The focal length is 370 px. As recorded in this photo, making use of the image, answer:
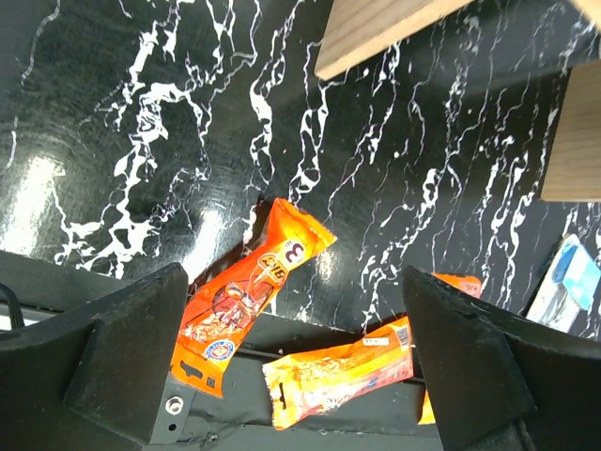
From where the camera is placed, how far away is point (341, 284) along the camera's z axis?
377 mm

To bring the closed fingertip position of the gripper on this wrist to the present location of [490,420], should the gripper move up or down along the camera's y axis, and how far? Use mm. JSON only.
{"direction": "down", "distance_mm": 25}

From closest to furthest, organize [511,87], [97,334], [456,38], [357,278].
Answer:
[97,334]
[357,278]
[456,38]
[511,87]

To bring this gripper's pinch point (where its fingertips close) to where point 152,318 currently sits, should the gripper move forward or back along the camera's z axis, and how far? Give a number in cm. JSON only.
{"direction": "back", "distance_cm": 3.7}

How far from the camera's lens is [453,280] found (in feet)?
1.431

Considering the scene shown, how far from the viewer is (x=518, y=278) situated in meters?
0.509

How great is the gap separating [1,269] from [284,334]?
23.5 cm

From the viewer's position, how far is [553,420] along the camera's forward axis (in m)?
0.065

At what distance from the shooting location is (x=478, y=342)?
9.0cm

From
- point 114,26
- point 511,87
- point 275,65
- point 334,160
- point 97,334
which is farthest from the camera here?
point 511,87

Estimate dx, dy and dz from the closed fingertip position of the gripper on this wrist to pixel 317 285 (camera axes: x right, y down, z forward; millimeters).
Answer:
(18, 37, 215)

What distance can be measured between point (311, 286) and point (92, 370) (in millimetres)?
289

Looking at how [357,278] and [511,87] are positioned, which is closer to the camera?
[357,278]

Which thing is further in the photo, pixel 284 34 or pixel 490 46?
pixel 490 46

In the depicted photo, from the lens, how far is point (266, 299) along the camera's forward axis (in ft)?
1.012

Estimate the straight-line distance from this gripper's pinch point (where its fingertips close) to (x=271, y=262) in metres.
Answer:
0.149

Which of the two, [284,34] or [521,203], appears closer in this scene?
[284,34]

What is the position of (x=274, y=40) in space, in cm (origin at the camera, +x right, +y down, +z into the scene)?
(-2.4, -16.7, 32.4)

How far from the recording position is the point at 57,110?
258 millimetres

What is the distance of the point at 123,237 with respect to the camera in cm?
28.3

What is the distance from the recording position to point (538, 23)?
48.3 cm

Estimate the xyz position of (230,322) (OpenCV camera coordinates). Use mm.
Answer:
(-58, 76, 295)

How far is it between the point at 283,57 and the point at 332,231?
0.553 feet

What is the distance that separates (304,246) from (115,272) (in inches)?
6.00

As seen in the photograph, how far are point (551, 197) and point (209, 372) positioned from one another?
0.500 meters

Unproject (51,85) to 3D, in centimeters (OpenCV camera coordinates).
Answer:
(-17.7, -10.1, 25.5)

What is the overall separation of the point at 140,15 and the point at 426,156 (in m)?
0.310
